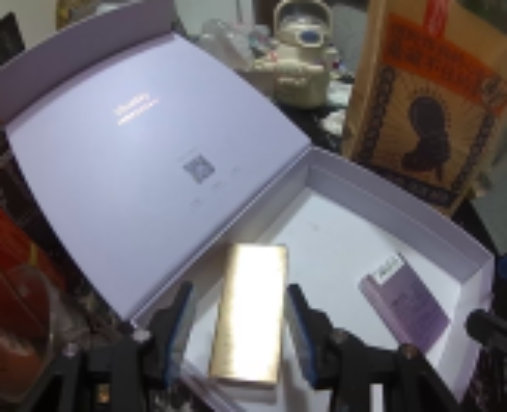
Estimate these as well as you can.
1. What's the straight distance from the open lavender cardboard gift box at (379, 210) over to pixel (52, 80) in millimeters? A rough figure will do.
349 mm.
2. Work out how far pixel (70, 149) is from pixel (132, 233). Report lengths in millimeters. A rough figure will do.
88 mm.
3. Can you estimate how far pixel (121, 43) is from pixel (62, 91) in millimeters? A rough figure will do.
84 mm.
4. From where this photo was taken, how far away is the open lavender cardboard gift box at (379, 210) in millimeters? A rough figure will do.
222 mm.
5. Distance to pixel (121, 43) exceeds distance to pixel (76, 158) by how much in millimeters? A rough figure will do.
46 mm.
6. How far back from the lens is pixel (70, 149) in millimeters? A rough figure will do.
147 mm.
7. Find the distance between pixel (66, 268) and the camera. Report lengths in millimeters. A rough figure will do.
212 mm.
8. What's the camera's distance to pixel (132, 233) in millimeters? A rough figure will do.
147 mm.
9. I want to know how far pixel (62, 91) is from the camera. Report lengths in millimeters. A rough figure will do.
160 mm.
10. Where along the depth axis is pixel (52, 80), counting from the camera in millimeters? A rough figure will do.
152 mm.
